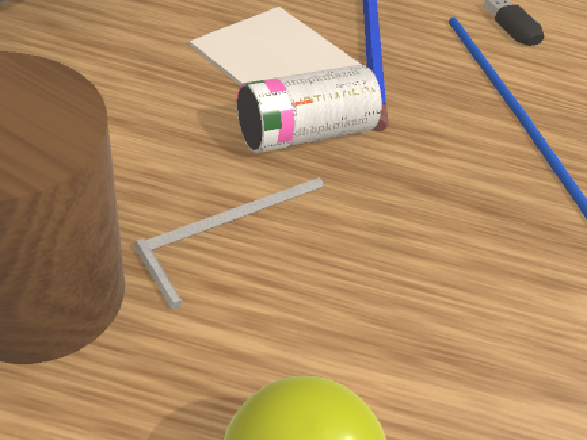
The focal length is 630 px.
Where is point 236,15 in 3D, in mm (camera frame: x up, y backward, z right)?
(97, -303, -27)

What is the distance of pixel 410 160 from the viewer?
0.830ft

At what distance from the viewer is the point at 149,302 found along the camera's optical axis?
0.19 m

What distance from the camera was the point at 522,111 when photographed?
27.9cm

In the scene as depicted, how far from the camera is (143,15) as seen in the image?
11.47 inches

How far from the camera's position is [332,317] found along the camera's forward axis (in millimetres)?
198

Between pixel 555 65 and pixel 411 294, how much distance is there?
0.17 metres

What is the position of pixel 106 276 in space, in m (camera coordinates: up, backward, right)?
(-0.015, -0.169, -0.050)

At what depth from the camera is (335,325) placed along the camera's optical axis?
0.20 m

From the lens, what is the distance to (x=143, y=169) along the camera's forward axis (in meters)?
0.23

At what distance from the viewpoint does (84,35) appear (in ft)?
0.90

